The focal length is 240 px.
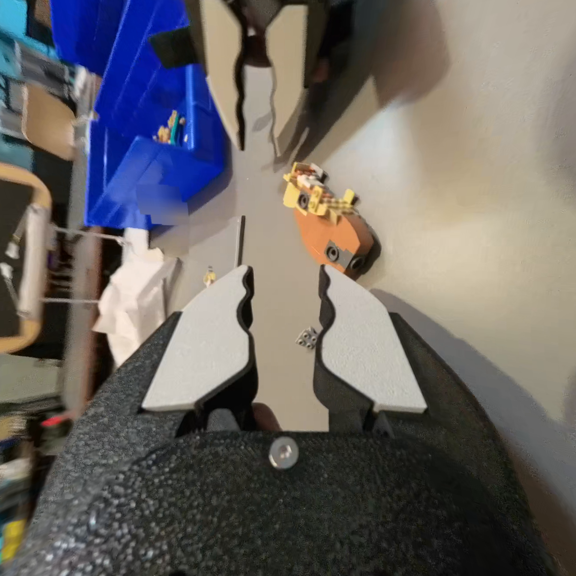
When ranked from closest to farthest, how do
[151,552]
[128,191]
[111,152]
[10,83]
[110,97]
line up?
1. [151,552]
2. [128,191]
3. [110,97]
4. [111,152]
5. [10,83]

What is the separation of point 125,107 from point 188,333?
1.768ft

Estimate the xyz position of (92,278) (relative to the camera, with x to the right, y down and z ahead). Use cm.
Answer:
(-115.1, -5.6, 142.3)

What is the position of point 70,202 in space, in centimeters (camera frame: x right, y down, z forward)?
(-168.2, -66.3, 186.5)

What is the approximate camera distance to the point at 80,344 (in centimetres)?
150.1

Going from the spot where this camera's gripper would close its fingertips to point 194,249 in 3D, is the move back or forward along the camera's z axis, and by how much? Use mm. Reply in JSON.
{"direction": "forward", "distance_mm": 214}

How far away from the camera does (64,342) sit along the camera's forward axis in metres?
2.12

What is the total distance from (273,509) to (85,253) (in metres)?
2.09

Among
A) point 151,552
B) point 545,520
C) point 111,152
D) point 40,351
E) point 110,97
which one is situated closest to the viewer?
point 151,552

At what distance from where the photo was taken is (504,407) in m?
0.13

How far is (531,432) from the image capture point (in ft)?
0.39

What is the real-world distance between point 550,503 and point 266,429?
0.14 metres

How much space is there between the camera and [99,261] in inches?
56.31

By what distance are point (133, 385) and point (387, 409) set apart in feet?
0.22

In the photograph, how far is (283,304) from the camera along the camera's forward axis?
0.769 feet

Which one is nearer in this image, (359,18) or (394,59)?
(394,59)

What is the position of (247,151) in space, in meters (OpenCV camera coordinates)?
(-0.048, -0.163, 0.289)

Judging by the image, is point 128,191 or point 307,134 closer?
point 307,134

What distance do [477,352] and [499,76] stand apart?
0.508 feet

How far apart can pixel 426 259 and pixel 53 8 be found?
0.73 metres

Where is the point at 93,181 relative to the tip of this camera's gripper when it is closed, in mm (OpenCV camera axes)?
(-353, -183, 297)

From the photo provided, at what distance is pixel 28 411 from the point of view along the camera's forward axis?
4.49m

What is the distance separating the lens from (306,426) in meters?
0.21

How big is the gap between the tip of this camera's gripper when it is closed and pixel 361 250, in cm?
5.8

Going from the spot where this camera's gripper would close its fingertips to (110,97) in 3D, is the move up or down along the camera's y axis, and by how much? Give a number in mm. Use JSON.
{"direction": "up", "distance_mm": 311}

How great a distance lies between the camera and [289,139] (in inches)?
8.31

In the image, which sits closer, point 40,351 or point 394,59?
point 394,59
